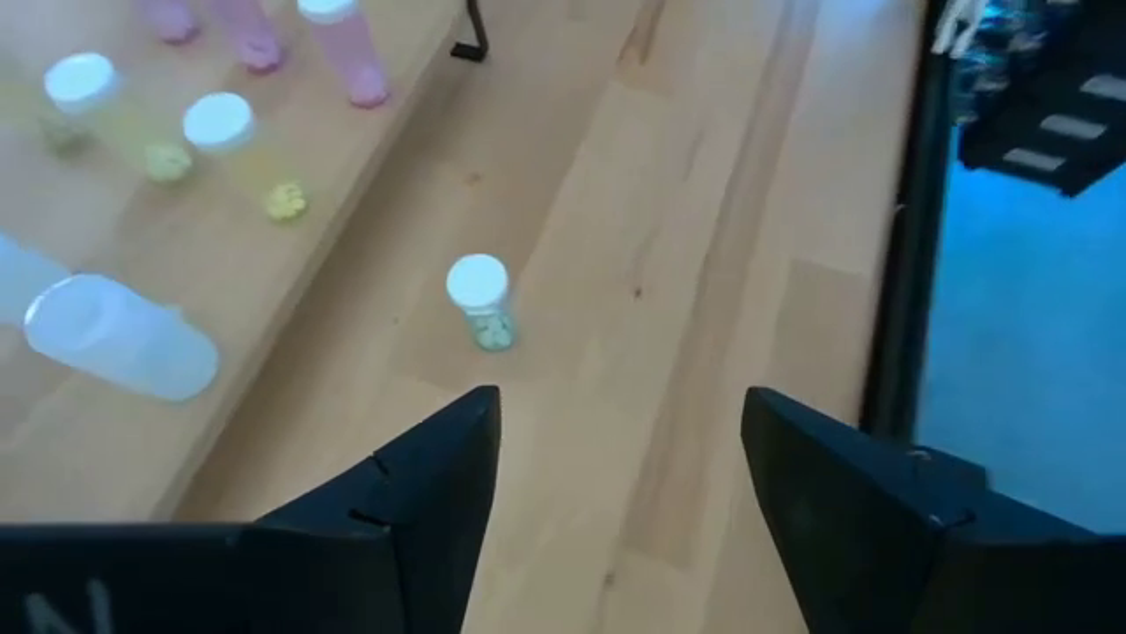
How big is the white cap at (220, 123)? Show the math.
Real size ~ 2.8 cm
Edge pixels: (183, 123), (254, 123)
Size in pixels = 254 - 183 = 71 px
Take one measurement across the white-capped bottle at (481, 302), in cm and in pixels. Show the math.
Real size ~ 2.1 cm
Edge pixels: (458, 306), (507, 299)
Size in pixels = sqrt((507 - 458)**2 + (306 - 299)**2) = 49 px
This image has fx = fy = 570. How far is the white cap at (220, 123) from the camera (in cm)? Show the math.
Depth = focal length * real size / size in pixels = 570 * 2.8 / 71 = 22.5 cm
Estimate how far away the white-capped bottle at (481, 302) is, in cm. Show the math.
Depth = focal length * real size / size in pixels = 570 * 2.1 / 49 = 24.4 cm
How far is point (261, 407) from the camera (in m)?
0.29
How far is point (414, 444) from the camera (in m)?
0.08
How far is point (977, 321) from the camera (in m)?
1.17
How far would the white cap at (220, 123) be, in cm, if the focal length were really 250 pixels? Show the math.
Depth = focal length * real size / size in pixels = 250 * 2.8 / 71 = 9.9 cm
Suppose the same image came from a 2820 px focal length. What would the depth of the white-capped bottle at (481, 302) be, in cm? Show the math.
Depth = focal length * real size / size in pixels = 2820 * 2.1 / 49 = 120.9 cm
